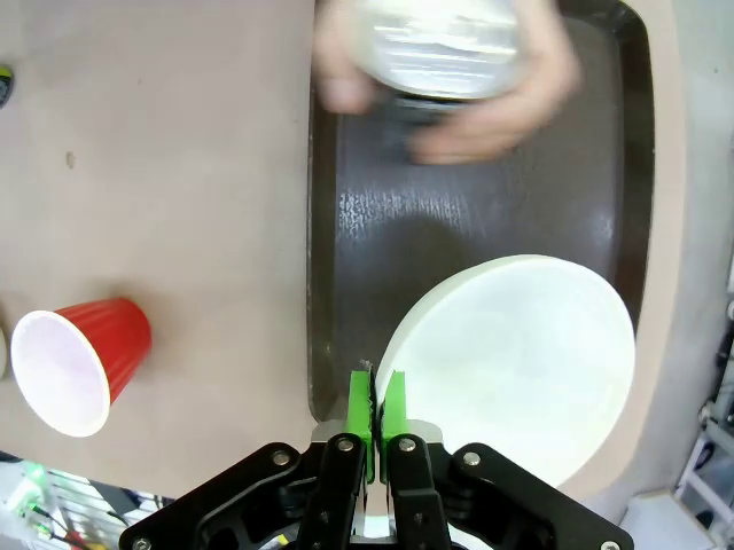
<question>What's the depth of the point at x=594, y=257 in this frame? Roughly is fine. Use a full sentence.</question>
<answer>The z-distance from the camera to the point at x=594, y=257 is 33cm.</answer>
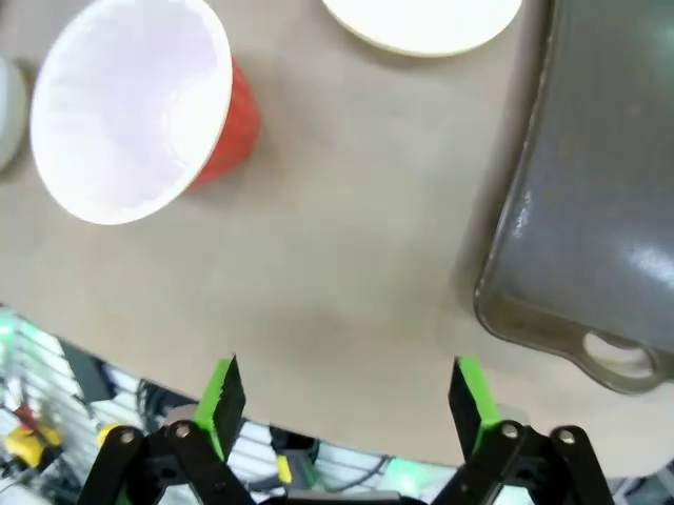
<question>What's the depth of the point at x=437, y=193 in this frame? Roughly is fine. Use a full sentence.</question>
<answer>The z-distance from the camera to the point at x=437, y=193 is 22cm.</answer>
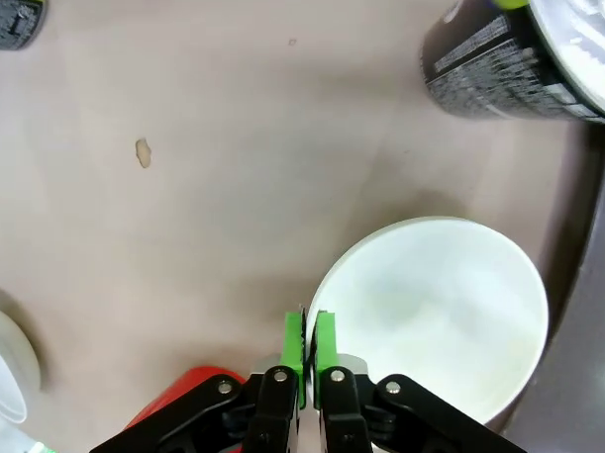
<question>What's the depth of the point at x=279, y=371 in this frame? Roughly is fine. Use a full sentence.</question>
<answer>The z-distance from the camera to the point at x=279, y=371 is 11cm.</answer>
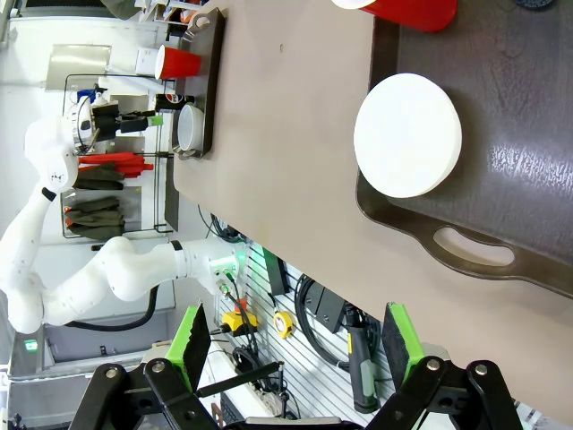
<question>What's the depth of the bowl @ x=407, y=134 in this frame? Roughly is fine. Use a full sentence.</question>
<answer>The z-distance from the camera to the bowl @ x=407, y=134 is 27cm.</answer>
